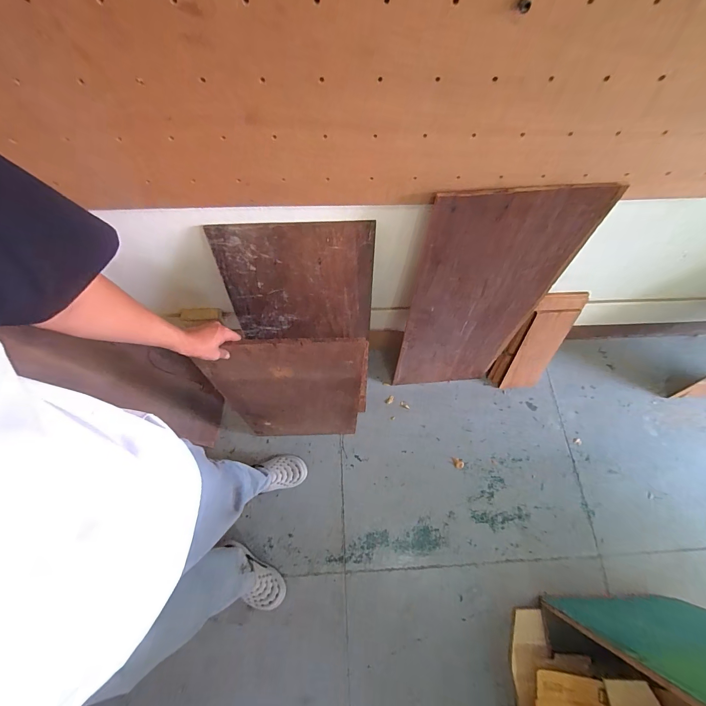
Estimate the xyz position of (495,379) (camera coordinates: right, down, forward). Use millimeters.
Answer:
(600, 113, 1387)

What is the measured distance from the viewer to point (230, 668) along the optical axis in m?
1.094

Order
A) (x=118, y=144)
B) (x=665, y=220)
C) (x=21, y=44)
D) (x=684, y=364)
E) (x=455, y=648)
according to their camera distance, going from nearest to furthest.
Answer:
1. (x=21, y=44)
2. (x=118, y=144)
3. (x=665, y=220)
4. (x=455, y=648)
5. (x=684, y=364)

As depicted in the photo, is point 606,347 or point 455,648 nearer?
point 455,648

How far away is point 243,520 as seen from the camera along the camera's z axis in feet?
3.912

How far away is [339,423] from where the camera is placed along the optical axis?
1.188 metres

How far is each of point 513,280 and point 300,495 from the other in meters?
1.028

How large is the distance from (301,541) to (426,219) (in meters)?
1.138

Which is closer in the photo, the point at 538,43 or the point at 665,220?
the point at 538,43

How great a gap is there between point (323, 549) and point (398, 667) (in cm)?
42.1

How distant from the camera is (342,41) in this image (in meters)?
0.427

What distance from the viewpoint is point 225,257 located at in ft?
2.602

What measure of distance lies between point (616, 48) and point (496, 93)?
0.151 meters

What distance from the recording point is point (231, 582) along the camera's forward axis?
90.3cm

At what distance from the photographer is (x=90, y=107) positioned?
48.6 cm

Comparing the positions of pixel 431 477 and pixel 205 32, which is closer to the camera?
pixel 205 32

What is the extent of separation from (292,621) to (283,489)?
43.2 centimetres

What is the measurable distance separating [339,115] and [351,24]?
4.31 inches

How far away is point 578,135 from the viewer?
1.849 feet

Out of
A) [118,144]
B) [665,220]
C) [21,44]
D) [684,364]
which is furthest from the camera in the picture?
[684,364]

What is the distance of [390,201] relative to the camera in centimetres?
67.1

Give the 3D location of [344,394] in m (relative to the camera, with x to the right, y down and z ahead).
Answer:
(-0.023, 0.118, 0.930)

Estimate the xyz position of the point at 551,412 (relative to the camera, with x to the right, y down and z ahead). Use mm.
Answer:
(827, 249, 1366)
